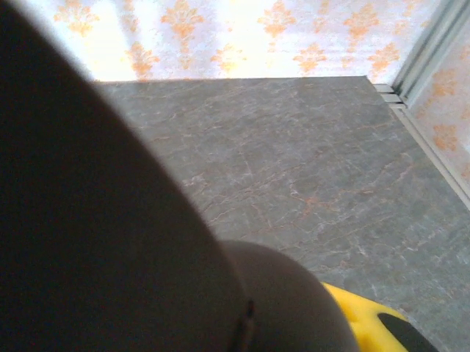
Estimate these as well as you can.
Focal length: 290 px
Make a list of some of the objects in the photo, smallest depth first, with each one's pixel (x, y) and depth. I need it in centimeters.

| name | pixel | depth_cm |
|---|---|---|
| yellow plastic object | [361, 314] | 5.4 |
| orange patterned curtain | [109, 39] | 42.1 |

